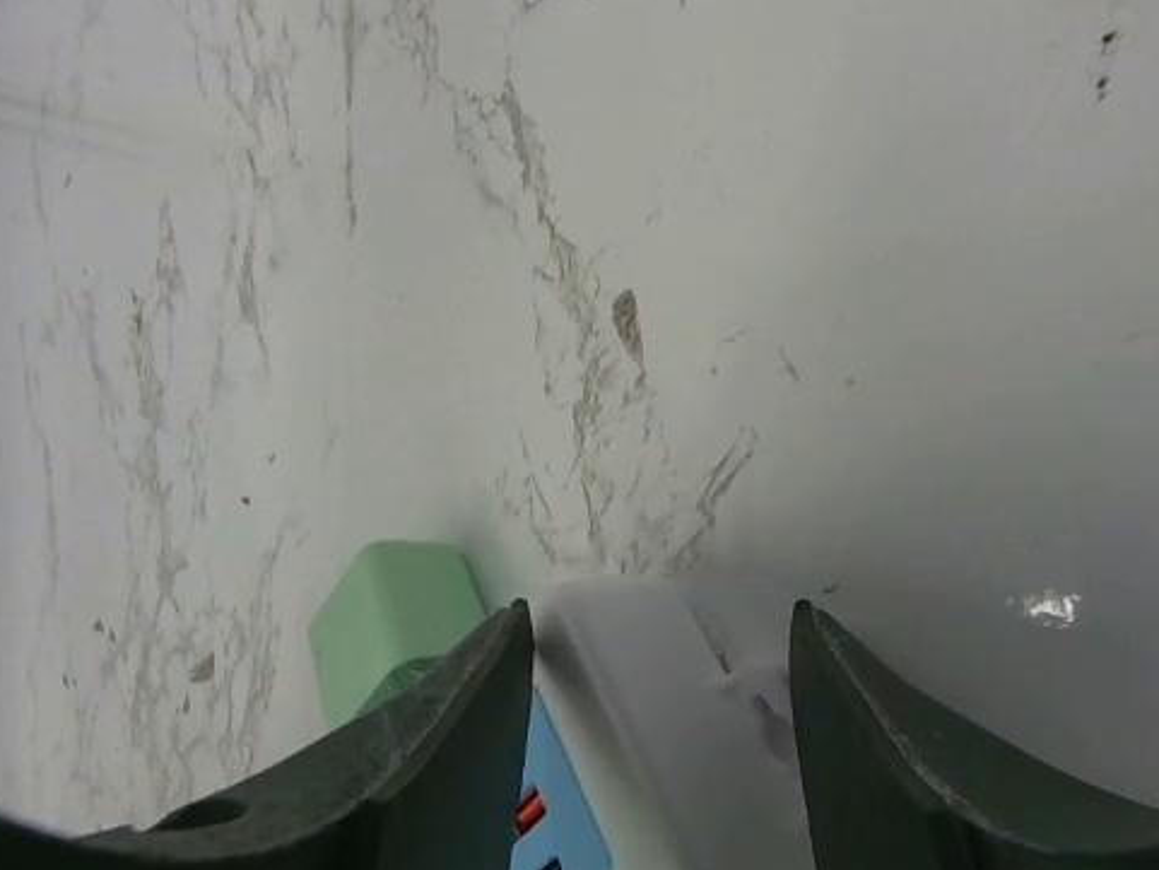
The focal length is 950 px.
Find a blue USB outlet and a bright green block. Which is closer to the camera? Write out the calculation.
Blue USB outlet: at (562, 859), depth ≈ 14.6 cm
Bright green block: at (406, 603), depth ≈ 20.3 cm
Depths: 14.6 < 20.3
Closer: blue USB outlet
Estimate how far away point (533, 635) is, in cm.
15.4
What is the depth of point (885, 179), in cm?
14.5
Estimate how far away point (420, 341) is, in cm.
23.8
